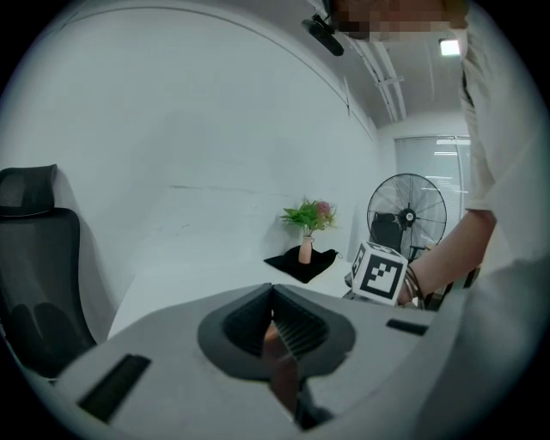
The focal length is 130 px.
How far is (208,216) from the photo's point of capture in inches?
17.32

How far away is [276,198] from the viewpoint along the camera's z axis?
605 mm

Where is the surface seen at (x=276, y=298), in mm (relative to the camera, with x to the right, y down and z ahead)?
(1, 63, 95)

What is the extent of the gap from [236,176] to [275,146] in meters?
0.249

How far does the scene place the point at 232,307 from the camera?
0.218 ft

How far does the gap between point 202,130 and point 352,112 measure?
5.288 ft

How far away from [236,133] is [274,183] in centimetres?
27.0

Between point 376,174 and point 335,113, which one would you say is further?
point 376,174

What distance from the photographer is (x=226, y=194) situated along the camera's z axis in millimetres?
469

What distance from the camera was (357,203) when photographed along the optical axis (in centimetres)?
123.4

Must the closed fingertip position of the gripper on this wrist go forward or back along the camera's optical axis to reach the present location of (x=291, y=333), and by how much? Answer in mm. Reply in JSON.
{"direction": "back", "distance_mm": 34}

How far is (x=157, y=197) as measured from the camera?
33.1cm

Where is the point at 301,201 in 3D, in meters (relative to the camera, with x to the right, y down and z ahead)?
(0.146, -0.104, 0.706)

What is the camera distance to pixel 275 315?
95mm

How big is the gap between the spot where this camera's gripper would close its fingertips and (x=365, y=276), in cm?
12.0

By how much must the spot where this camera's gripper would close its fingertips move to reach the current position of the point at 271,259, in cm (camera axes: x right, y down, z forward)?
(-2.6, 13.5, 49.8)

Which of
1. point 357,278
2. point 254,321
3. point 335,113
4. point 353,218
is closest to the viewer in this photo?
point 254,321

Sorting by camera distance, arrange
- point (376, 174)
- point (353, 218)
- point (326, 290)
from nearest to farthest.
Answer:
1. point (326, 290)
2. point (353, 218)
3. point (376, 174)

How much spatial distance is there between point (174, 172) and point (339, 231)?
1147mm

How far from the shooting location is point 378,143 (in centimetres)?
176.0

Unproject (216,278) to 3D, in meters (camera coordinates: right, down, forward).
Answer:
(-0.201, 0.204, 0.406)

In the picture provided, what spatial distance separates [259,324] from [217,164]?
19.41 inches

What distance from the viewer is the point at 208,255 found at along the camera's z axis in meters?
0.453

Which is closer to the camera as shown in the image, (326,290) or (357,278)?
(357,278)

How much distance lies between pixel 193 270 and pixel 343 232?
1.144 m

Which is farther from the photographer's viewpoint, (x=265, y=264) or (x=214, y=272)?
(x=265, y=264)

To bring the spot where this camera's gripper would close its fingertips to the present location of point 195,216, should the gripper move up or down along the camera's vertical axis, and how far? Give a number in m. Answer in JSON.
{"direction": "up", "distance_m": 0.068}
